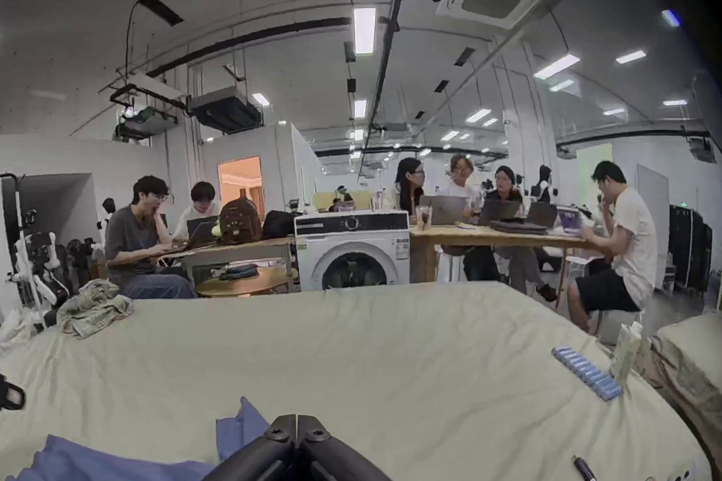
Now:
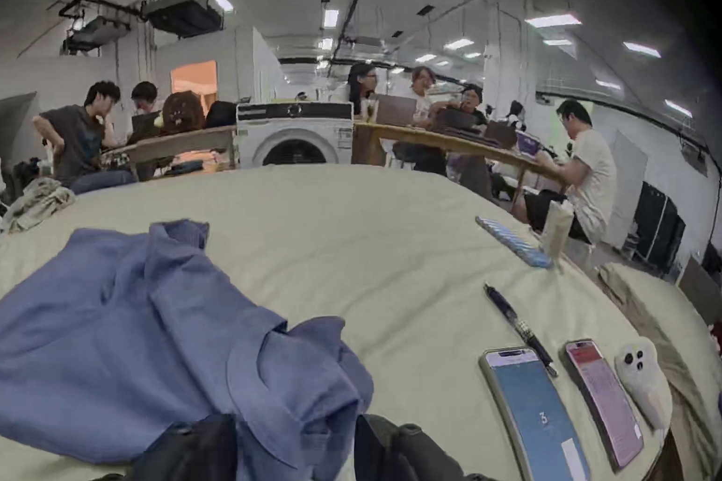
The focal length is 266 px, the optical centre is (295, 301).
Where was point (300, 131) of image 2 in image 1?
[359, 244]
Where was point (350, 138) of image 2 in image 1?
[407, 248]
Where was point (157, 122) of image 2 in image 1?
[214, 231]
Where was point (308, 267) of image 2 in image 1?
[426, 471]
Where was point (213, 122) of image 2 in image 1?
[270, 233]
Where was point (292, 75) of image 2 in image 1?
[329, 166]
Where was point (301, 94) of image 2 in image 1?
[341, 188]
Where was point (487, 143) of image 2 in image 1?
[534, 232]
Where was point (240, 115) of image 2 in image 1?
[298, 229]
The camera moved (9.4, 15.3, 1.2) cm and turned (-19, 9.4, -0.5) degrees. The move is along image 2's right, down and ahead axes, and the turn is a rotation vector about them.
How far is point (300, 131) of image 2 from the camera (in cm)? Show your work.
Match in image 1: (359, 244)
Lens distortion: too large to triangulate
Estimated depth: about 115.4 cm
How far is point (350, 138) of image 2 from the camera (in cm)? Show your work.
Match in image 1: (407, 248)
Lens distortion: too large to triangulate
Estimated depth: about 116.1 cm
